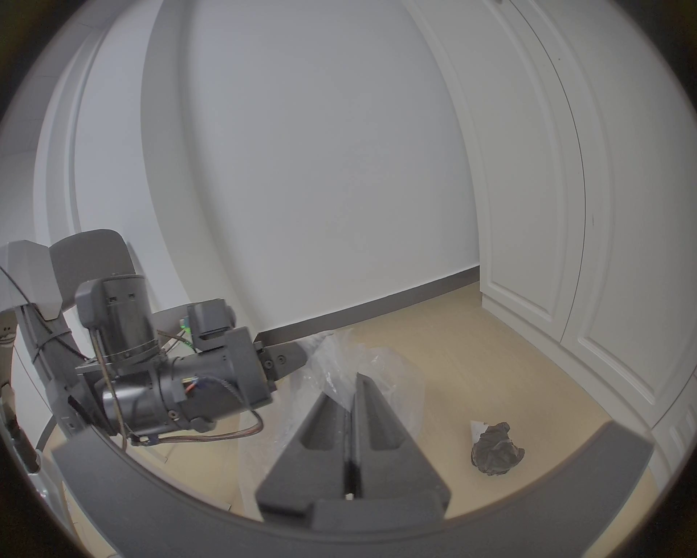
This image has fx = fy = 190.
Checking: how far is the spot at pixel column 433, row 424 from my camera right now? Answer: Maybe 381 millimeters.
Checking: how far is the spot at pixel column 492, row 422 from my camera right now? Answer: Maybe 319 millimeters.
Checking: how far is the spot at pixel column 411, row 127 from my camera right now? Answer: Maybe 636 millimeters.
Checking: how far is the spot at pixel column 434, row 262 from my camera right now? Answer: Maybe 864 millimeters.
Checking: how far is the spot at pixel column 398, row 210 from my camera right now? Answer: Maybe 761 millimeters.
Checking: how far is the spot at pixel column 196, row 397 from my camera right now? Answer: Maybe 89 millimeters.
